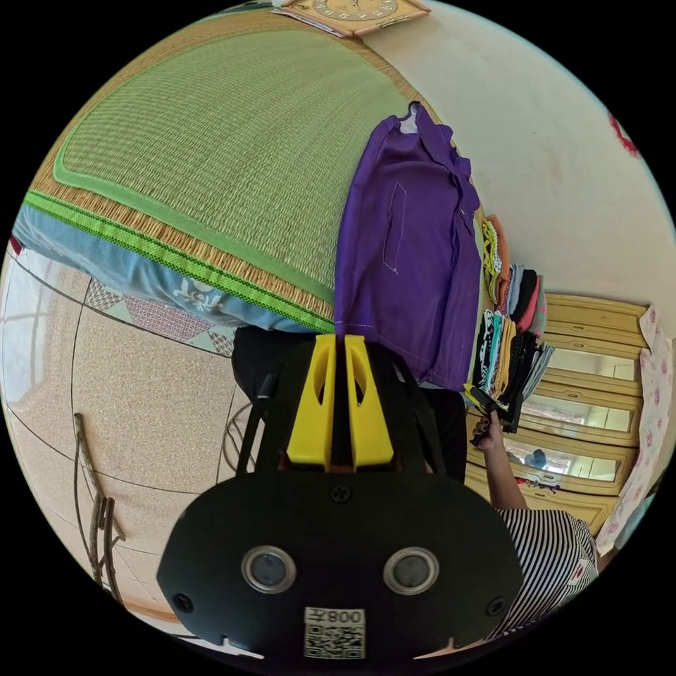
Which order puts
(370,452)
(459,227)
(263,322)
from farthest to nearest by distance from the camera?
(459,227), (263,322), (370,452)

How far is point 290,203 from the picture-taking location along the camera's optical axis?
19.1 cm

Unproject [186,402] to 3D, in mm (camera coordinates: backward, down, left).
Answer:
(-651, 238, 633)

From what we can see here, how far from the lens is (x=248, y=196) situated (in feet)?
0.53

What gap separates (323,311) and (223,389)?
75.0 cm

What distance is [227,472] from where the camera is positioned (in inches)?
30.90

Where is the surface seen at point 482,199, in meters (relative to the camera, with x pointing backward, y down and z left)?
(-0.803, -0.860, -0.844)

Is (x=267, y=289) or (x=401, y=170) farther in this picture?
(x=401, y=170)

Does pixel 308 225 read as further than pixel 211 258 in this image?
Yes

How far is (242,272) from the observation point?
0.17 metres

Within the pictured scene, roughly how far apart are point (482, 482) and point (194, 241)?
2.11 meters

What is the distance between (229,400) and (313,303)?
777 millimetres

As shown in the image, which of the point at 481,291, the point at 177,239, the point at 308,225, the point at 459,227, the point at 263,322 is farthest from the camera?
the point at 481,291

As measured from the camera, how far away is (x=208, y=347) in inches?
27.53

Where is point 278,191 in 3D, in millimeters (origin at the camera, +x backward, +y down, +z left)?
(-180, -173, 71)

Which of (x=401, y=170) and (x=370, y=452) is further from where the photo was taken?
(x=401, y=170)

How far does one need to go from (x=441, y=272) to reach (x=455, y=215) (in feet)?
0.71

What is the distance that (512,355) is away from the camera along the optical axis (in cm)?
97.6

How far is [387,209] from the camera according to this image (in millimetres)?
282

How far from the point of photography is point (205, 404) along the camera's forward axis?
70.6 centimetres

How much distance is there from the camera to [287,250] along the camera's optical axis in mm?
196

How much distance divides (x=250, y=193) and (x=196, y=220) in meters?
0.07

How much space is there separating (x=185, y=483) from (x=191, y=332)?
738mm
